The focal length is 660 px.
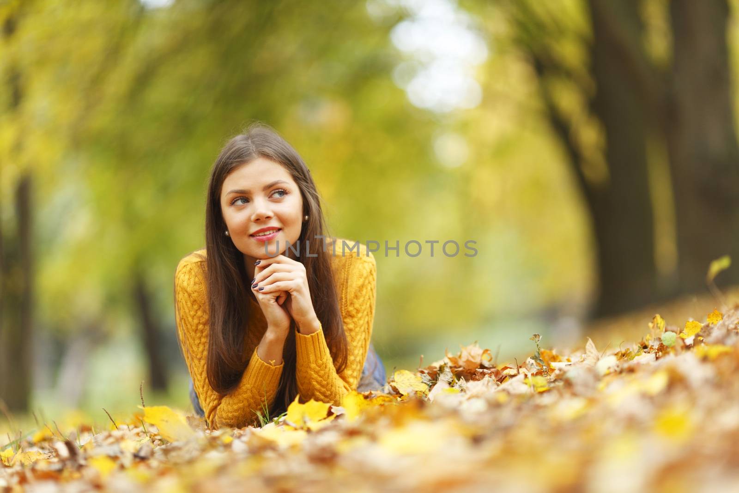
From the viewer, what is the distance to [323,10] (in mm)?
8570

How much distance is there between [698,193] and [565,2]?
443 cm

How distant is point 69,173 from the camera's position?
26.3ft

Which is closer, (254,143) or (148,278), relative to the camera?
(254,143)

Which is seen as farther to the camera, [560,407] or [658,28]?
[658,28]

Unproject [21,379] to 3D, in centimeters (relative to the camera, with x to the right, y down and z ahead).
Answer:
(-384, 147, 732)

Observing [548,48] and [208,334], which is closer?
[208,334]

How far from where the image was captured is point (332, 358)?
275 cm

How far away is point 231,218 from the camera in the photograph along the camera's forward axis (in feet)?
8.51

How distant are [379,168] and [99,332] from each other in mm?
18799

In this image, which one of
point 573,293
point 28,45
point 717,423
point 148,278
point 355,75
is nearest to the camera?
point 717,423

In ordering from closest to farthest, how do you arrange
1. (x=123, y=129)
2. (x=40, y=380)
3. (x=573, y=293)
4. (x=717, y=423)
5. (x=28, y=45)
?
(x=717, y=423)
(x=28, y=45)
(x=123, y=129)
(x=573, y=293)
(x=40, y=380)

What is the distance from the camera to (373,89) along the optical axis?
9.91m

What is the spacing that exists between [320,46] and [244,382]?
23.0 ft

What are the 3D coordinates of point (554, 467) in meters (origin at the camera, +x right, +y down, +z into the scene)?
(0.26, 0.31, 0.93)

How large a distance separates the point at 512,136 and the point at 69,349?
2336cm

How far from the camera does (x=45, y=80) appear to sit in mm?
6297

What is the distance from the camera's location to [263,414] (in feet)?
8.80

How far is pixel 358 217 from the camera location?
414 inches

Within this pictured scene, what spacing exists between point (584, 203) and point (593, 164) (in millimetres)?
578

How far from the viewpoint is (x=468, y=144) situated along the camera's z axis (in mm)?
11500

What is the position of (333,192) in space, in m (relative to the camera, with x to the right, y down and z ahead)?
(-0.57, -0.84, 10.34)

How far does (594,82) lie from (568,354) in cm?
639
